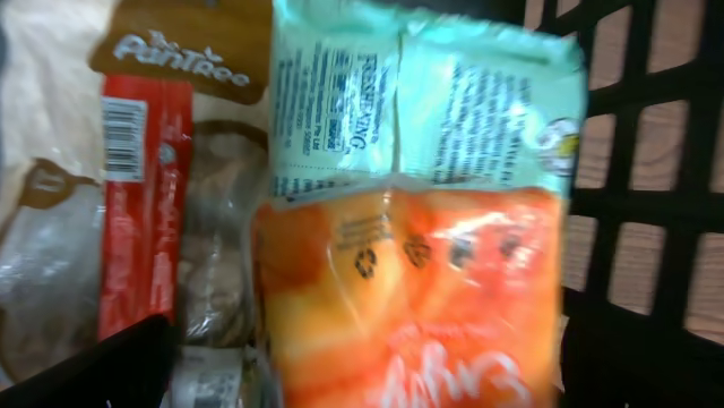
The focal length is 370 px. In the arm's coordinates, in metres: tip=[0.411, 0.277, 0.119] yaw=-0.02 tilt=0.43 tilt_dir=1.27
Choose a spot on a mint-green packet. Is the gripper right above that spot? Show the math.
Mint-green packet: at (430, 103)
Where the gripper would land: (359, 335)
Gap right in the picture ≈ 0.012 m
Gap up in the picture ≈ 0.056 m
Picture right, in the arm's axes = (cos(yaw), sin(yaw)) = (cos(-0.02), sin(-0.02)) = (1.000, -0.020)
Picture up, in the arm's axes = (-sin(yaw), cos(yaw)) = (0.020, 1.000)
Move = gap right × picture right + gap up × picture up = 0.012 × (1.000, -0.020) + 0.056 × (0.020, 1.000) = (0.013, 0.056) m
New position = tip + move = (0.411, 0.277) + (0.013, 0.056) = (0.424, 0.333) m
Distance to move = √(0.013² + 0.056²) = 0.057 m
Lined up (within 0.02 m)? 0.057 ≥ 0.02, so no
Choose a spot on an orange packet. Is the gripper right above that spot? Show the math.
Orange packet: at (419, 296)
Where the gripper would land: (359, 335)
Gap right in the picture ≈ 0.007 m
Gap up in the picture ≈ 0.019 m
Picture right, in the arm's axes = (cos(yaw), sin(yaw)) = (cos(-0.02), sin(-0.02)) = (1.000, -0.020)
Picture up, in the arm's axes = (-sin(yaw), cos(yaw)) = (0.020, 1.000)
Move = gap right × picture right + gap up × picture up = 0.007 × (1.000, -0.020) + 0.019 × (0.020, 1.000) = (0.007, 0.019) m
New position = tip + move = (0.411, 0.277) + (0.007, 0.019) = (0.418, 0.296) m
Distance to move = √(0.007² + 0.019²) = 0.02025 m
Lined up (within 0.02 m)? 0.02025 ≥ 0.02, so no
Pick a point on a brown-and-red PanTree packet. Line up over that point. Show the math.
Brown-and-red PanTree packet: at (148, 170)
Where the gripper would land: (359, 335)
Gap right in the picture ≈ -0.078 m
Gap up in the picture ≈ 0.044 m
Picture right, in the arm's axes = (cos(yaw), sin(yaw)) = (cos(-0.02), sin(-0.02)) = (1.000, -0.020)
Picture up, in the arm's axes = (-sin(yaw), cos(yaw)) = (0.020, 1.000)
Move = gap right × picture right + gap up × picture up = -0.078 × (1.000, -0.020) + 0.044 × (0.020, 1.000) = (-0.077, 0.046) m
New position = tip + move = (0.411, 0.277) + (-0.077, 0.046) = (0.334, 0.323) m
Distance to move = √((-0.077)² + 0.046²) = 0.090 m
Already lined up (within 0.02 m)? 0.090 ≥ 0.02, so no
